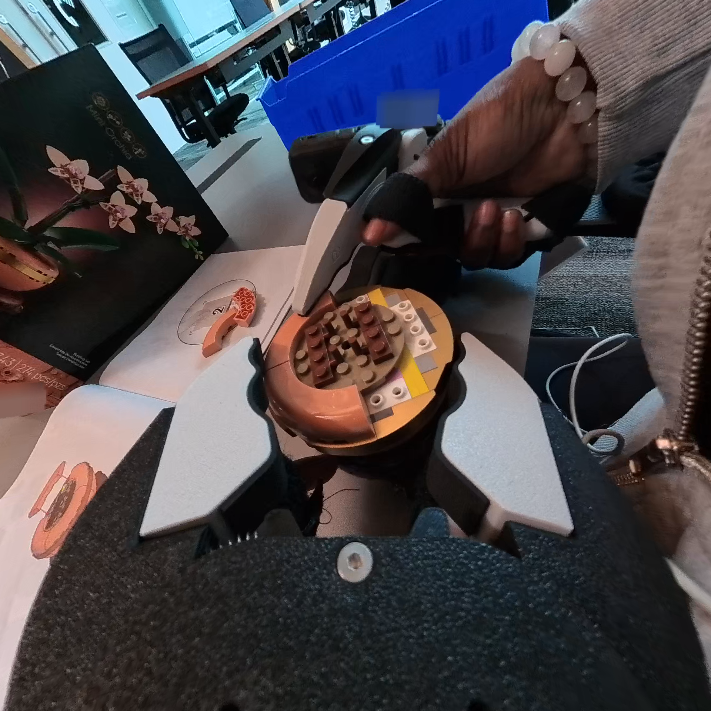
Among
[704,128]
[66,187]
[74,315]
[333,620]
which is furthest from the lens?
[74,315]

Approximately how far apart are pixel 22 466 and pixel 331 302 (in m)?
0.319

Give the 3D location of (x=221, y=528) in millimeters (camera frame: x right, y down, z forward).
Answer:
(-28, 36, 62)

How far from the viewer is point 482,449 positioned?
73 mm

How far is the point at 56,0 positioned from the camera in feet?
10.670

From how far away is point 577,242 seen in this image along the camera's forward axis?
2.386 ft

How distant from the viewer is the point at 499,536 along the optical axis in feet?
0.200

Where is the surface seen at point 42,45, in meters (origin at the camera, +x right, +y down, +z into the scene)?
(-3.341, -3.306, 3.179)

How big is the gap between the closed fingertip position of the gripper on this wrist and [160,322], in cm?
27.6

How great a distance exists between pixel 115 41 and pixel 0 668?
5866 millimetres

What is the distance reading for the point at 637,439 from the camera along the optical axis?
135 mm

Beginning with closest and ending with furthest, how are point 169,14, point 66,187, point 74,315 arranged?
point 66,187
point 74,315
point 169,14

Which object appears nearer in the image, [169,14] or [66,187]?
[66,187]

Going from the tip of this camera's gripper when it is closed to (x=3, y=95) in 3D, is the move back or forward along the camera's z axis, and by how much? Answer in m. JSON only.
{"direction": "forward", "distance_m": 0.078}

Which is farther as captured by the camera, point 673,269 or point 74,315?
point 74,315

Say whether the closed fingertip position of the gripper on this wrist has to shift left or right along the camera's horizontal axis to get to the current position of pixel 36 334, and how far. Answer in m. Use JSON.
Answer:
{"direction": "left", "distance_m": 0.282}

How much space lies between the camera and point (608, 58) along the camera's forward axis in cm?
12.1

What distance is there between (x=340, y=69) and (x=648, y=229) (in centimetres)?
32.9

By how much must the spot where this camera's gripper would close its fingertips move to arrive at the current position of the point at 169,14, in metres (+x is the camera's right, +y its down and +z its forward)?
(-2.365, -4.326, 3.654)

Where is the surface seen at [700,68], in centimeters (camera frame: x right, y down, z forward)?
(13.3, -11.1, 11.5)

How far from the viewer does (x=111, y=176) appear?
28.3 centimetres

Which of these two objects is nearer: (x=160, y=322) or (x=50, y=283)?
(x=50, y=283)

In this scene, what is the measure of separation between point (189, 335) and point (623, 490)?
327 mm

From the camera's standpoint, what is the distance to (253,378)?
0.323 ft

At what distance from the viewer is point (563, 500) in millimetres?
62

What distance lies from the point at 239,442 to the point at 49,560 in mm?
226

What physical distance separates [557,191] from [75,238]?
0.379 metres
